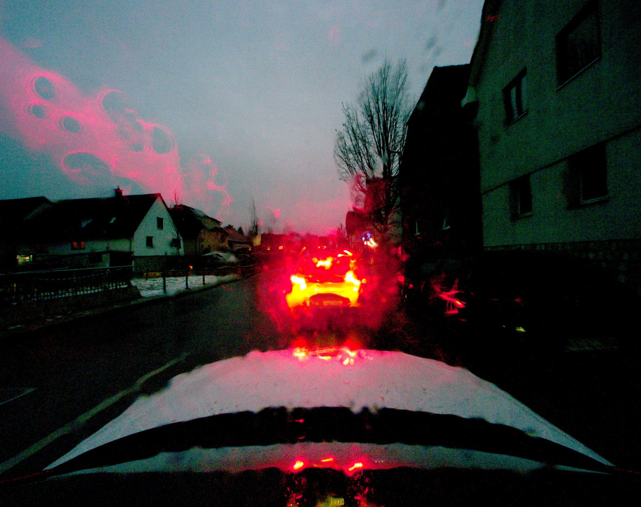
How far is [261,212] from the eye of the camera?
25.2 meters

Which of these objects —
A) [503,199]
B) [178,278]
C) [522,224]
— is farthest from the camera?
[178,278]

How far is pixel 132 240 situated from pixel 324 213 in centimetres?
2944

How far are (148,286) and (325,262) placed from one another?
11654mm

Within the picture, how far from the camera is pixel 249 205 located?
2484cm

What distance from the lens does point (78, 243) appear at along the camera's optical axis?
28.0 meters

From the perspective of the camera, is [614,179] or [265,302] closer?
[614,179]

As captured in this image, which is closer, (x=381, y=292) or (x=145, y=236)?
(x=381, y=292)

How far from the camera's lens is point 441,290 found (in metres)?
4.04

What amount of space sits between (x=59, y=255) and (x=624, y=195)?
41.8 m

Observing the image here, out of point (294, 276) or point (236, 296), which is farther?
point (236, 296)

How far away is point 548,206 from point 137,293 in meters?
12.2

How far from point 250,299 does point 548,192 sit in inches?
351

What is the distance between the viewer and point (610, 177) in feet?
16.3

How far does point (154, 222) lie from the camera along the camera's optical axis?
1206 inches

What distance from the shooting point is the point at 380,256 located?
28288 mm

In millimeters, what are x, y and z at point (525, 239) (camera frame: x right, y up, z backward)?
(5871, 389, -7310)

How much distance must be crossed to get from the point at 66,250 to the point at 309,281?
117 ft

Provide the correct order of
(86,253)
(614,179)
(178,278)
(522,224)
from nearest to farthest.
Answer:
(614,179)
(522,224)
(178,278)
(86,253)

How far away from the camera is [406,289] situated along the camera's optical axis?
573 cm

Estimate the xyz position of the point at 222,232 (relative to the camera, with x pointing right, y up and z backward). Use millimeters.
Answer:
(-21548, 4627, -55250)

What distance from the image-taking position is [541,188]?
6.64 metres

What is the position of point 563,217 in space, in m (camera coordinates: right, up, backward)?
(5.74, 0.84, -6.04)
